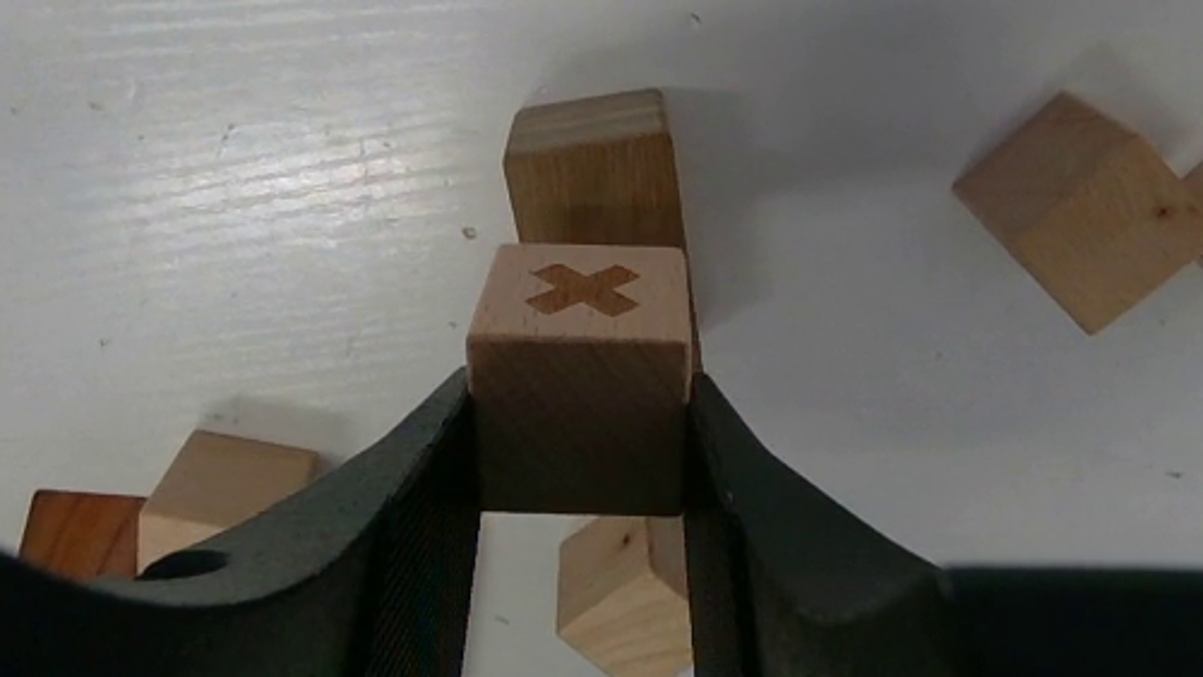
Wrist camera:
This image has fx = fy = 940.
Looking through the camera, the marked cube near x=1074, y=193 is about 7 inches away.
